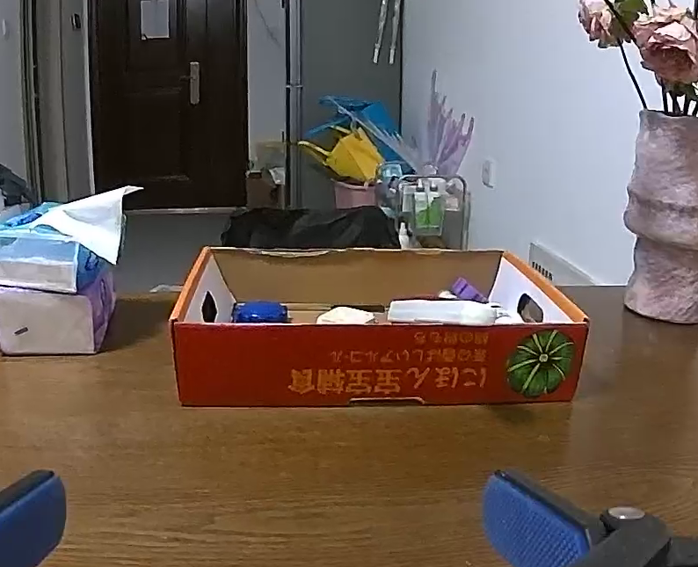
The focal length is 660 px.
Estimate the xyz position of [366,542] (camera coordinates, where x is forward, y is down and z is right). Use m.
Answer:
(0.360, 0.149, 0.012)

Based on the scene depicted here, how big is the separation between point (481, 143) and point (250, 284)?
163.2cm

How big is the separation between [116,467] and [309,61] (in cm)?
298.1

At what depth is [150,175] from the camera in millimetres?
4869

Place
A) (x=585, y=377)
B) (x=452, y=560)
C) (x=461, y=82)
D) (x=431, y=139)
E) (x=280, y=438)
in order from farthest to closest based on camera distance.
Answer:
(x=431, y=139) > (x=461, y=82) > (x=585, y=377) > (x=280, y=438) > (x=452, y=560)

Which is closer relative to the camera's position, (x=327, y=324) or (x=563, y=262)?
(x=327, y=324)

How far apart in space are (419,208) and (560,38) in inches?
30.93

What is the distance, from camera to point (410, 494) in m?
0.41

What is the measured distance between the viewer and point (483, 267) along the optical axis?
2.419ft

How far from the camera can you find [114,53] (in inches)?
179.13

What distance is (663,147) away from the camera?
689mm

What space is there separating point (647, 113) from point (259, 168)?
430.7cm

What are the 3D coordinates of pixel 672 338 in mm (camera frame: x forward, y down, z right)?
(687, 58, 371)

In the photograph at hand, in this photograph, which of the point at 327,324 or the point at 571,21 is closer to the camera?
the point at 327,324

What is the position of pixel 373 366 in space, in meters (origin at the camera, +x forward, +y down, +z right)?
(0.508, 0.064, 0.019)

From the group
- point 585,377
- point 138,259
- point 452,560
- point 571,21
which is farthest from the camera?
point 138,259

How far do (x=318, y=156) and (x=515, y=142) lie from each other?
130.6cm

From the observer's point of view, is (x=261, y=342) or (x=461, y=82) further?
(x=461, y=82)

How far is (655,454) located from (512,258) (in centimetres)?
30.3

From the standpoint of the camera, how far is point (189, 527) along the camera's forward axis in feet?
1.19

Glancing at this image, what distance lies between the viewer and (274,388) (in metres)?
0.51

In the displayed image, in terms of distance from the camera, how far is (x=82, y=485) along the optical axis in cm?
39.3

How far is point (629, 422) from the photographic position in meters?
0.51
